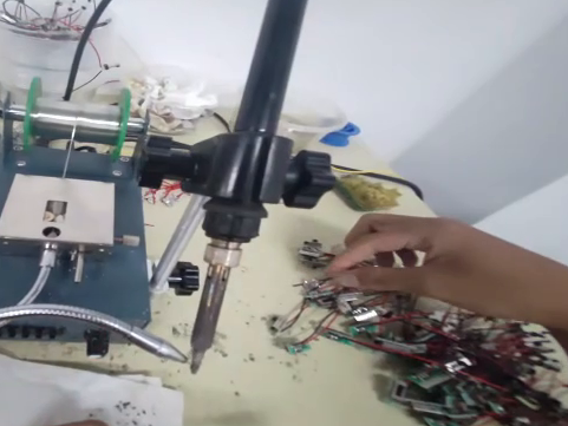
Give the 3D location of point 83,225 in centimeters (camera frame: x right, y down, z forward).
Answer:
(-10.4, 1.0, 19.3)

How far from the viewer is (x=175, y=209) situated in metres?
0.372

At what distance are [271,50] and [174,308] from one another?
23.4 centimetres

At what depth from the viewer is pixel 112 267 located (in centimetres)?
21.0

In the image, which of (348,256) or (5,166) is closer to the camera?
(5,166)

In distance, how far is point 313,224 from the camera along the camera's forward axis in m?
0.440

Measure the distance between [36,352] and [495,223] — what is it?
0.574 metres

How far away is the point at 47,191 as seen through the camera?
20.0cm

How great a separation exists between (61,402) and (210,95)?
0.447 metres

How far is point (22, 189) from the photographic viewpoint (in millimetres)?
193

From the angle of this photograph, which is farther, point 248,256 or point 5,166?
point 248,256

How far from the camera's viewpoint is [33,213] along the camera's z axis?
0.604ft

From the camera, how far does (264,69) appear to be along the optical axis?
139 mm

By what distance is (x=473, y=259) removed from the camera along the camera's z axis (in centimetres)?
30.7

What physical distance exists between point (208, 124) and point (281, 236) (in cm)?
23.0

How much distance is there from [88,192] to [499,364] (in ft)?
1.058

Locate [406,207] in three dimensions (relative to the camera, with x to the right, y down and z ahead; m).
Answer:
(0.123, -0.009, 0.515)

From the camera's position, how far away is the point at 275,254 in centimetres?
37.7

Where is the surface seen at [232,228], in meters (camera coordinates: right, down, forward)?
(-0.017, 0.007, 0.140)

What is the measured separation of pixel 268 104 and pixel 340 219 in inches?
13.12
